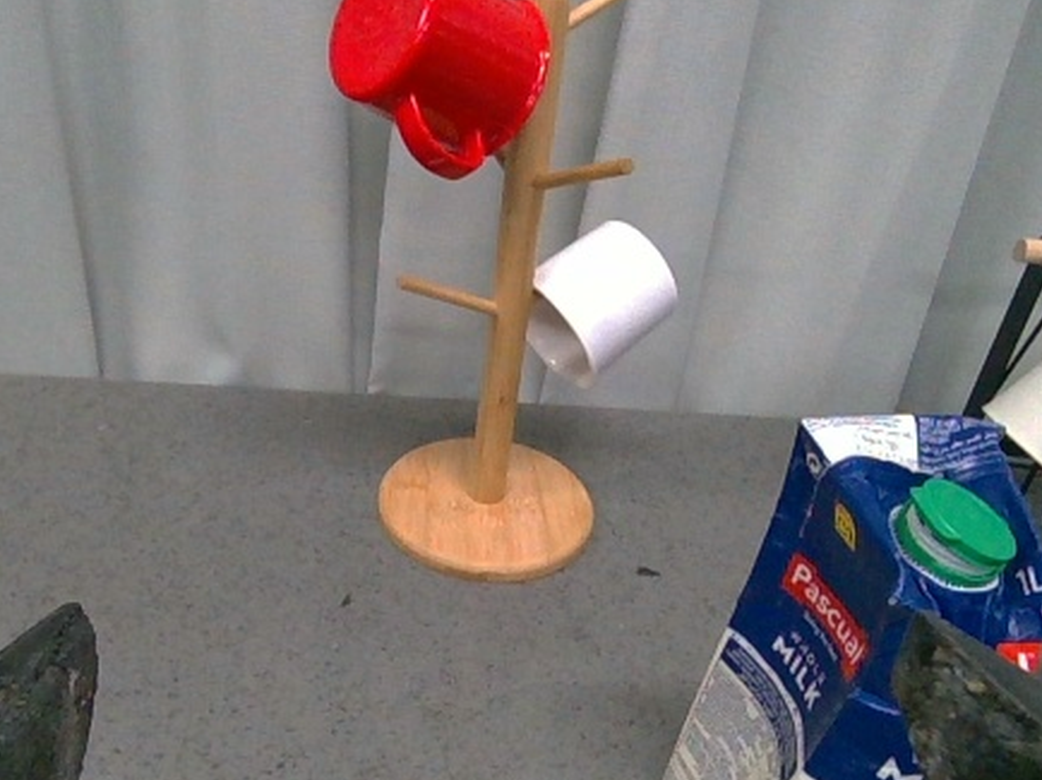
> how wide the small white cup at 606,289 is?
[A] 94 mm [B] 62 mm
[B] 62 mm
